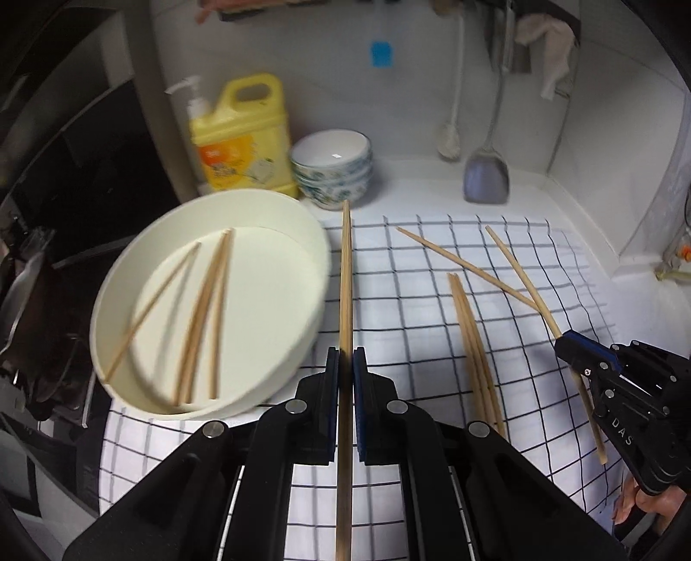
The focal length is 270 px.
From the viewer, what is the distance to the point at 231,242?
13.14 inches

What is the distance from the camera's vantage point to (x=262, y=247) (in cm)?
32.5

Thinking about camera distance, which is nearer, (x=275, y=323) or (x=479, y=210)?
(x=275, y=323)

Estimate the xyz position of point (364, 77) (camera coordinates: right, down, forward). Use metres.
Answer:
(0.029, -0.328, 0.315)

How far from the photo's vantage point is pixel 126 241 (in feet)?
1.326

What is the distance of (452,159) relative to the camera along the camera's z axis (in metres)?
0.427

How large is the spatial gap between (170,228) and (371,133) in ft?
1.160

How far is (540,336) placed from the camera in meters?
0.256

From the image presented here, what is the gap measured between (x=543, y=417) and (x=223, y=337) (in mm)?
351

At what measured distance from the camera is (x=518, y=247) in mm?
337

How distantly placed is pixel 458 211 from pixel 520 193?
197 millimetres

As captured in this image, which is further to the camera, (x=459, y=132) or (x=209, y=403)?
(x=459, y=132)

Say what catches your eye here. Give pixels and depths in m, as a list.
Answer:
- wooden chopstick (346,276): 0.168 m
- brush (449,138): 0.384 m
- yellow detergent bottle (242,138): 0.301 m
- white basin (298,225): 0.304 m
- metal spatula (486,177): 0.362 m

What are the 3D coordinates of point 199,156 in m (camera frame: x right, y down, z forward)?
(-0.216, -0.195, 0.314)

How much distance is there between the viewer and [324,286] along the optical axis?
0.698ft

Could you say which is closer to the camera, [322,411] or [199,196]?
[322,411]

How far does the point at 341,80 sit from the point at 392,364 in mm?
407

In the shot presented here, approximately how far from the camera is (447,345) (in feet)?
0.857
